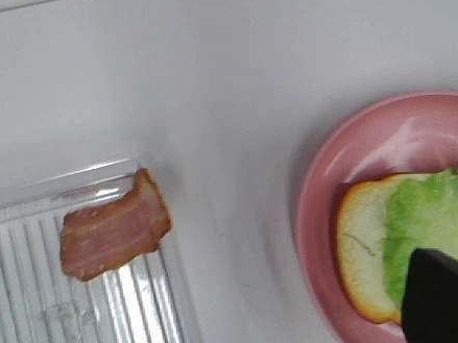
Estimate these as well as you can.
how much to nudge the hand left or right for the pink plate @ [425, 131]
right by 169 mm

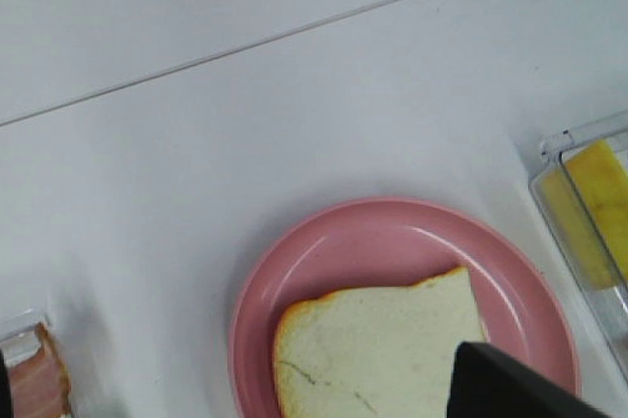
how much to nudge the hand left or right for the bacon strip
left by 114 mm

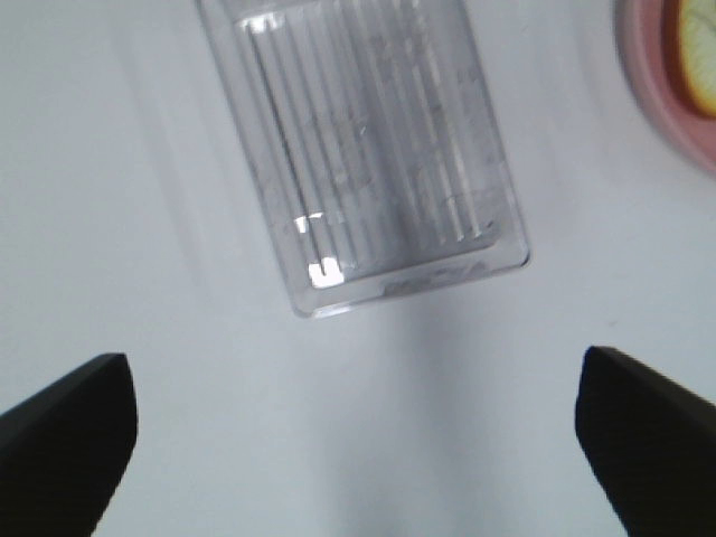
how much to nudge the hand left or right for the pink plate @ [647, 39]
right by 171 mm

